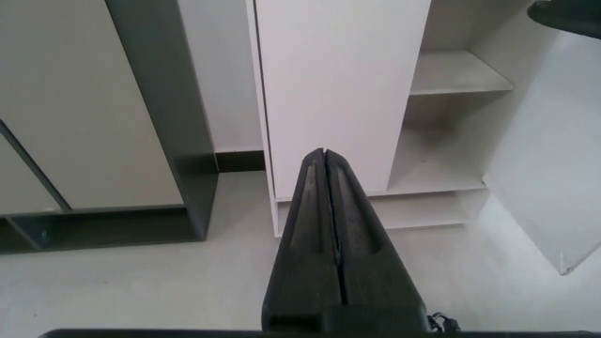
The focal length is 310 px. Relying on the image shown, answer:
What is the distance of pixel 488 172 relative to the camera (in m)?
0.49

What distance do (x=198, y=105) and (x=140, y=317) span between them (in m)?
0.36

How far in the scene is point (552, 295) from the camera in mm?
473

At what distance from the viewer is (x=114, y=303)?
473mm

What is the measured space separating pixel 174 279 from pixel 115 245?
133 mm

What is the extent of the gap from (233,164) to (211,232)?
0.16 m

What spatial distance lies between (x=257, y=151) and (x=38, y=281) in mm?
436

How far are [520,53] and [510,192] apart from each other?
0.20 m

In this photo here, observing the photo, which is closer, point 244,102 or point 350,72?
point 350,72

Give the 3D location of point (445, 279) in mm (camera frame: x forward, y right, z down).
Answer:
(495, 237, 172)

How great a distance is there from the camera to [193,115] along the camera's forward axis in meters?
0.53

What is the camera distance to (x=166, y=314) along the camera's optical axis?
0.46 metres

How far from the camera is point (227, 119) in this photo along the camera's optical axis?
60.8 centimetres

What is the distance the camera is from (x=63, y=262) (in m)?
0.53

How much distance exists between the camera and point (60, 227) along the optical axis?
21.50 inches

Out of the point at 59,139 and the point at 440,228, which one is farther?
the point at 440,228

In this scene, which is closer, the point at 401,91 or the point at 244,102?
the point at 401,91

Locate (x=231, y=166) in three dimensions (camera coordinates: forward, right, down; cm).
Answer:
(66.3, -14.6, -1.4)

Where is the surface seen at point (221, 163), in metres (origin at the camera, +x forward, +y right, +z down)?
(0.660, -0.168, -0.020)

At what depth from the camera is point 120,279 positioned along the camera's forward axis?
50.1cm

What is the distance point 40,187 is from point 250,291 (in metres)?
0.34
